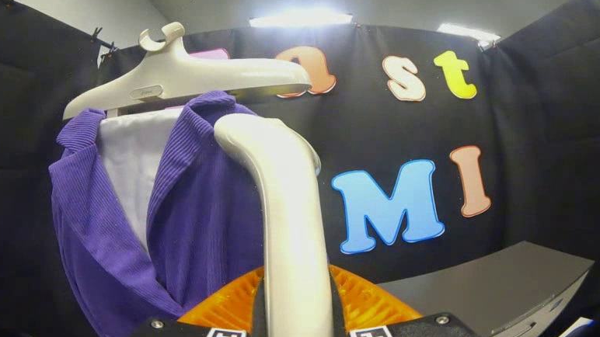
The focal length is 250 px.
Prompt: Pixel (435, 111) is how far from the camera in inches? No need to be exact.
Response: About 33 in.

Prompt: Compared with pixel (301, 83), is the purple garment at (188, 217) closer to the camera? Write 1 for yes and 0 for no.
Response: 1

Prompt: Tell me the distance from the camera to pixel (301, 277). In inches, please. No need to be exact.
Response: About 4 in.

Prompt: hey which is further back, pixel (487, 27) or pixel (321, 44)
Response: Pixel (487, 27).

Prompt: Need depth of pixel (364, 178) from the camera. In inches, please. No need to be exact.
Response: About 30 in.

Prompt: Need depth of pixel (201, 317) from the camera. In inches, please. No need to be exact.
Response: About 3 in.

